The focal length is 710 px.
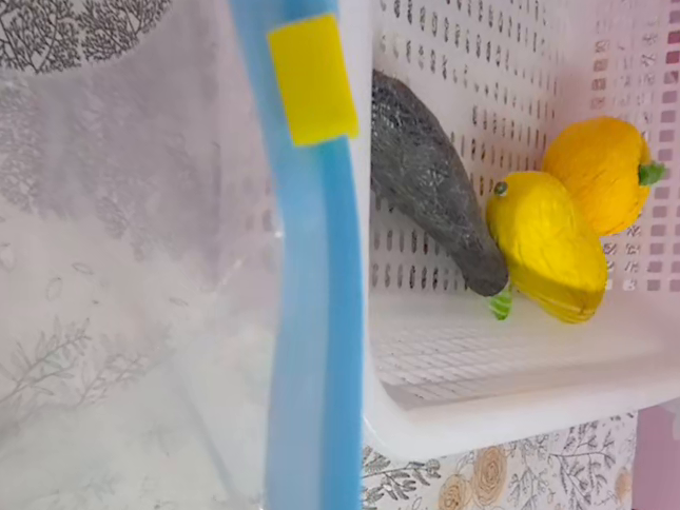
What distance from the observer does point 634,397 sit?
310 mm

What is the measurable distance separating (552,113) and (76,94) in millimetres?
306

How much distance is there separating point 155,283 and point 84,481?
0.07 meters

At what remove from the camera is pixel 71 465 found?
23.4 cm

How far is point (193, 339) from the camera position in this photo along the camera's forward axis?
27.1 centimetres

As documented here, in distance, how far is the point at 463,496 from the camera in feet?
1.31

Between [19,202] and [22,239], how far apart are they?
10mm

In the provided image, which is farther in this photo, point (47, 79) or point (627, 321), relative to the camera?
point (627, 321)

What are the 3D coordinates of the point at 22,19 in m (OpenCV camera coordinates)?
(-0.093, -0.061, 0.235)

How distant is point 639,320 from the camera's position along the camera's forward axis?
430mm

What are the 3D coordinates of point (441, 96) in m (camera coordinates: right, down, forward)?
(0.051, -0.069, 0.381)

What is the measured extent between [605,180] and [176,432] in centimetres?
27.1

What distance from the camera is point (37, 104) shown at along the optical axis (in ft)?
0.78

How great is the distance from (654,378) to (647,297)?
11.3 centimetres

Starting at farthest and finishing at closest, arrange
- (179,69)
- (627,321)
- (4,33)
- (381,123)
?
1. (627,321)
2. (381,123)
3. (179,69)
4. (4,33)

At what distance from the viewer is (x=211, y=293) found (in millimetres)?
278

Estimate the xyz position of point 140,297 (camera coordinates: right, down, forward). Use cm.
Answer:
(-7.0, 1.7, 25.6)

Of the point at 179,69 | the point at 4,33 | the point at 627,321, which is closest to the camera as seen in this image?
the point at 4,33

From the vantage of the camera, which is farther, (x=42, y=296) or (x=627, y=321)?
(x=627, y=321)

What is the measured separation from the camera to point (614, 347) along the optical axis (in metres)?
0.40

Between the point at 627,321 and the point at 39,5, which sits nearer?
the point at 39,5

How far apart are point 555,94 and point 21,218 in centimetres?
33.8

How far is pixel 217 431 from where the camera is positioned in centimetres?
27.7
